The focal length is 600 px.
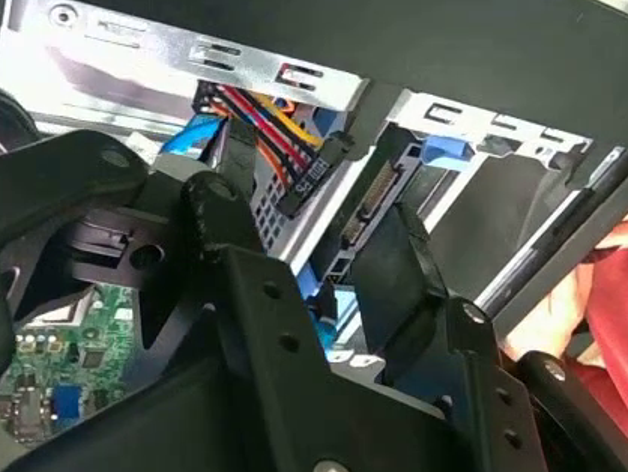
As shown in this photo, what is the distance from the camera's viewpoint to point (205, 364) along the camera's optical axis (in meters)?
0.083

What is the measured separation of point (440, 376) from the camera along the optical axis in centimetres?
11.0

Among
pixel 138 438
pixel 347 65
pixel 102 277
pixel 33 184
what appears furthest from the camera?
pixel 347 65

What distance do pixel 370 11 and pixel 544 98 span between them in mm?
66

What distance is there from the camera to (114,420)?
2.71 inches

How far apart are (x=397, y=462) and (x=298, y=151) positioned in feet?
0.297

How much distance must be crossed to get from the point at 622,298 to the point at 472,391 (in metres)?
0.698

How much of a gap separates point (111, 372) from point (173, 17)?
40.1 centimetres

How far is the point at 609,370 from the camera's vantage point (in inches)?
29.80

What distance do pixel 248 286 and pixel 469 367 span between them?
0.136 feet

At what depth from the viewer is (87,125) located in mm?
319

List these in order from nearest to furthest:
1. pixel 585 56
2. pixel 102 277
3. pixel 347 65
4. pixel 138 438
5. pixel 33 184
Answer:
1. pixel 138 438
2. pixel 33 184
3. pixel 102 277
4. pixel 347 65
5. pixel 585 56

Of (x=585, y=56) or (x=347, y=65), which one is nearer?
(x=347, y=65)

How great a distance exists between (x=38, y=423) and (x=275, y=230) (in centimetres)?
31.5

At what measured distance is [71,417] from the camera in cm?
45.6

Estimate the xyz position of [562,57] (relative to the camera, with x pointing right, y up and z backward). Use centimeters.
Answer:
(6.7, 4.8, -16.3)

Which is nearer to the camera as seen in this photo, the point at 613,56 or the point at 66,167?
the point at 66,167

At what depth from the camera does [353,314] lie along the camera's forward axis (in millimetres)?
258

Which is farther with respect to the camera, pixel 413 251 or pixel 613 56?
pixel 613 56

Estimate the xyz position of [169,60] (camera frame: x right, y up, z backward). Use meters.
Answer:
(-0.032, 0.039, -0.130)

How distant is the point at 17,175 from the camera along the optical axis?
0.295 ft

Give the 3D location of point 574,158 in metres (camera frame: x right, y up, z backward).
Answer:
(0.089, 0.027, -0.209)

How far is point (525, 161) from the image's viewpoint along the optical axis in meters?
0.252
